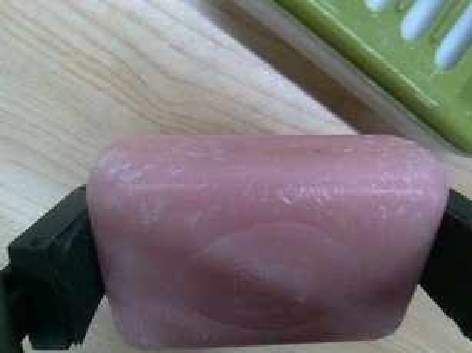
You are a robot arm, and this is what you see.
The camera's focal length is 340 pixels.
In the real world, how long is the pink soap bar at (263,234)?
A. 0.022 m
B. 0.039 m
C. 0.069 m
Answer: C
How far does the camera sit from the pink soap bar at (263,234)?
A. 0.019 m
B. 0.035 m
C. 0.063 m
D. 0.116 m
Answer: C
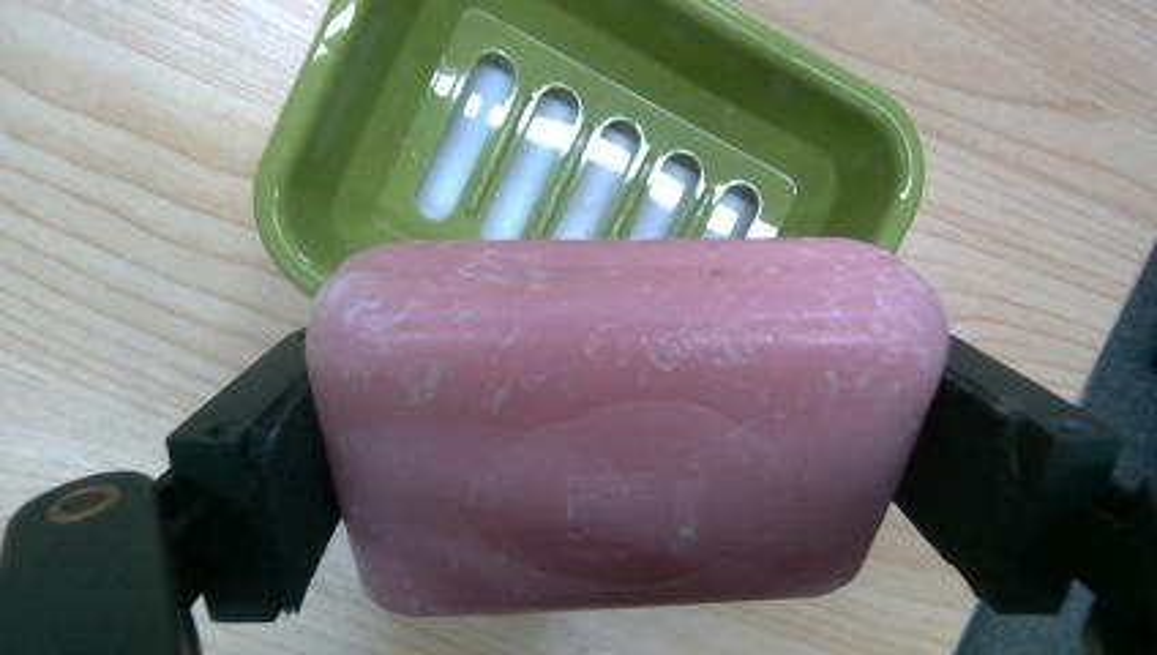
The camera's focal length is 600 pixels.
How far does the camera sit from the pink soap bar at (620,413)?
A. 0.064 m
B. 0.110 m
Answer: A
